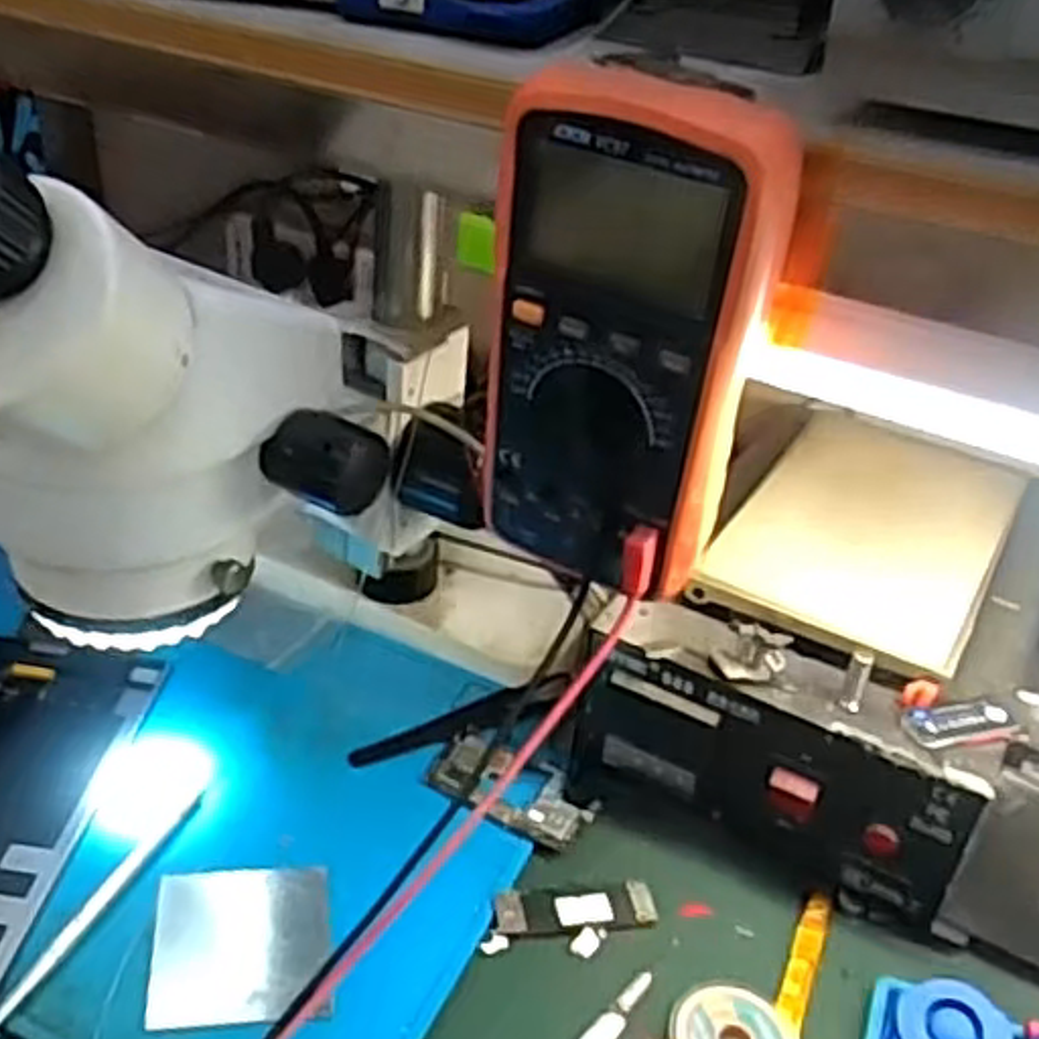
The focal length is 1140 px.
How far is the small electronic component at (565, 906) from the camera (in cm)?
46.2
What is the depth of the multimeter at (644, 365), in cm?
38.2
